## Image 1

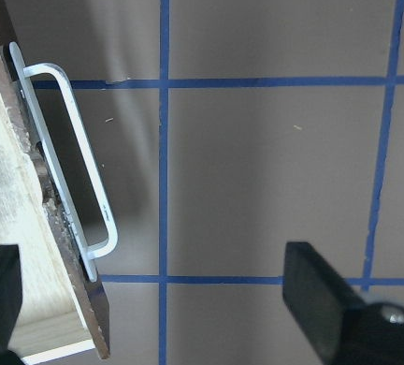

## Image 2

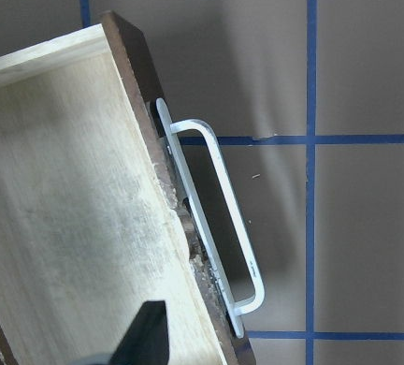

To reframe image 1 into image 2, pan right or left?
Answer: left
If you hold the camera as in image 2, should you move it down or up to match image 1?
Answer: down
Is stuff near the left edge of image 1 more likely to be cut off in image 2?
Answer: no
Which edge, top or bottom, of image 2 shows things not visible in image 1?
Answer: top
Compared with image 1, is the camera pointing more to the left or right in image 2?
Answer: left
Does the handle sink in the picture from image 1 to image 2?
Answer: yes
